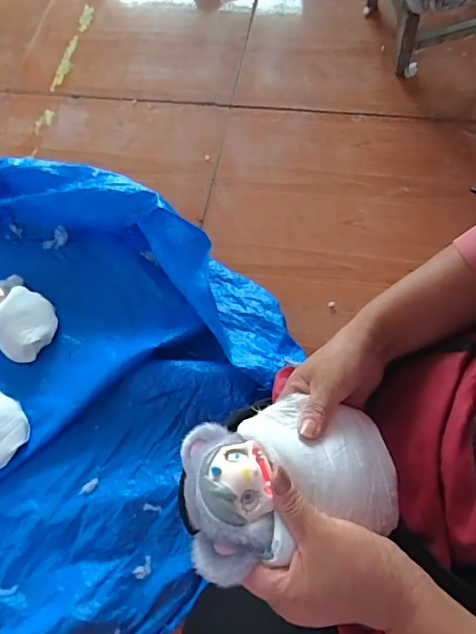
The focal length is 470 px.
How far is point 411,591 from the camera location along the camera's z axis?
0.320m

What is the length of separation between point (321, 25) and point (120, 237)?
754mm

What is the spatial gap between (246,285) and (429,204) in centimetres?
43.1

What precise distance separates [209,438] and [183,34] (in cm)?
120.9

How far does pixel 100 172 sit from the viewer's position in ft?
3.170

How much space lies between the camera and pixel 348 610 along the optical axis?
328 mm

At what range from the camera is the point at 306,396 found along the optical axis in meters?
0.423

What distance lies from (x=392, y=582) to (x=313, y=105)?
102.0 centimetres

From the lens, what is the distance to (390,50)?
3.613 feet

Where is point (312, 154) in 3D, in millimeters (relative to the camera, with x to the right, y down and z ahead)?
(167, -365, 1036)

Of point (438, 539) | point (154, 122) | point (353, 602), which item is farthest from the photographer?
point (154, 122)

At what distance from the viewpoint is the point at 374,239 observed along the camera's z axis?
95.7 centimetres

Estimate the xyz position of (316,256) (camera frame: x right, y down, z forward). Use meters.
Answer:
(0.162, -0.125, 0.957)

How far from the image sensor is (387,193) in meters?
0.990

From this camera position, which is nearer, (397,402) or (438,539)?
(438,539)

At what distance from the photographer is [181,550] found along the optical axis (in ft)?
2.618

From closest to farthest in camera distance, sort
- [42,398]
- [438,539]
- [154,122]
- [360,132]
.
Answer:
1. [438,539]
2. [42,398]
3. [360,132]
4. [154,122]

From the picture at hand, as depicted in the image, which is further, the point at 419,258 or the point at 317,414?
the point at 419,258

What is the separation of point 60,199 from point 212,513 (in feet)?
2.545

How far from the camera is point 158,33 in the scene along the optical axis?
4.012 ft

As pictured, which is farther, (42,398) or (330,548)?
(42,398)

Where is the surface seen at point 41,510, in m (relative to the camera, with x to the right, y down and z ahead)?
(-0.333, 0.328, 0.852)

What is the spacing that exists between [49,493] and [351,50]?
1172mm
